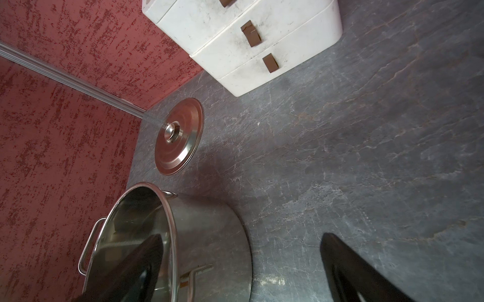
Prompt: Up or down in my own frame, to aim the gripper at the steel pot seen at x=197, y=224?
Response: down

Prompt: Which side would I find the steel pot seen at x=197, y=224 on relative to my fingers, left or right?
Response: left

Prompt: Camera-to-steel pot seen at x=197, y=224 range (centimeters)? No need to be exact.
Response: 24 cm

